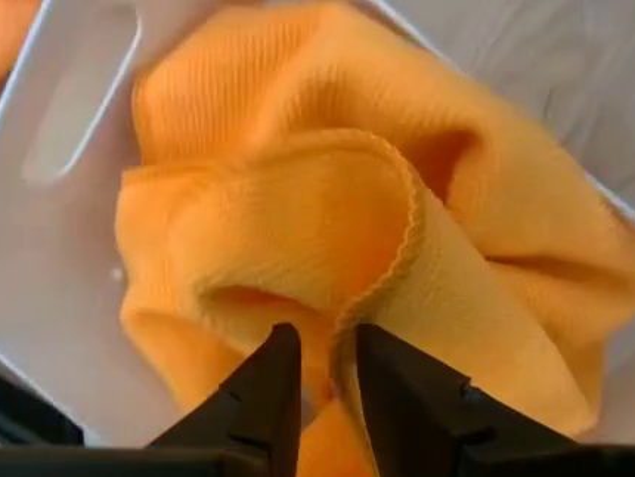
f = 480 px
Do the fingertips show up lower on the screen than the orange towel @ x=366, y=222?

Yes.

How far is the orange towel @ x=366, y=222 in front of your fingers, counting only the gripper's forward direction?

1.6 centimeters.

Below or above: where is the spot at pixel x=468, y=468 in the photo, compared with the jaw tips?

Below.

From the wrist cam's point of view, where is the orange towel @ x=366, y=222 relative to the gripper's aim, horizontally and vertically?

Right by 1.0 centimeters and up by 2.7 centimeters.

